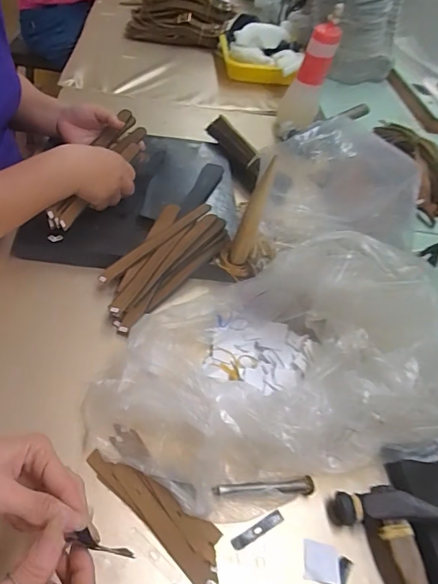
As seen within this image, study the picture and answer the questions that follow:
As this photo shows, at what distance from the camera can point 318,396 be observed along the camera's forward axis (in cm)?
40.6

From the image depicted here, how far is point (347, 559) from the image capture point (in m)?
0.388

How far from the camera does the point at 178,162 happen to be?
0.668 metres

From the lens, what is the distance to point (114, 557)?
13.11 inches

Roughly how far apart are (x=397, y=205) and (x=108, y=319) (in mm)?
362

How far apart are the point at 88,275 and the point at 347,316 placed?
298mm

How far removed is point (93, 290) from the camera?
50.9 centimetres

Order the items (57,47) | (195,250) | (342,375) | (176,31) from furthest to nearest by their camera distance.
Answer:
(57,47)
(176,31)
(195,250)
(342,375)

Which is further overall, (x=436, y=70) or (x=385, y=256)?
(x=436, y=70)

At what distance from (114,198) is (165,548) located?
0.399m

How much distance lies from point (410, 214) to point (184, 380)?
1.139 ft

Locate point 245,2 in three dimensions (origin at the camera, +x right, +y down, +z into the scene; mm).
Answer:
(53, -825, 1278)

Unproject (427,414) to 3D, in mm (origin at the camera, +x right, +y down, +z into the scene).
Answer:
(184, 115, 448)

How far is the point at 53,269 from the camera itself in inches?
20.09

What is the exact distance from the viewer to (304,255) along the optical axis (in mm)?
509

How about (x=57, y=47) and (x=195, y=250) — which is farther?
(x=57, y=47)

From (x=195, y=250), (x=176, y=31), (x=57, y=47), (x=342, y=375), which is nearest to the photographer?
(x=342, y=375)

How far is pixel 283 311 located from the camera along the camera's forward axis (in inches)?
19.93

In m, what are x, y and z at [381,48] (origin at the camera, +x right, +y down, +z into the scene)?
(0.304, -0.490, 0.963)

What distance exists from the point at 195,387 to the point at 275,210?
30.0 cm

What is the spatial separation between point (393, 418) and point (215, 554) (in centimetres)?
19.9

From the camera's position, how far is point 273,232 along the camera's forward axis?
1.886ft

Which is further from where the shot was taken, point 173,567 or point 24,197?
point 24,197
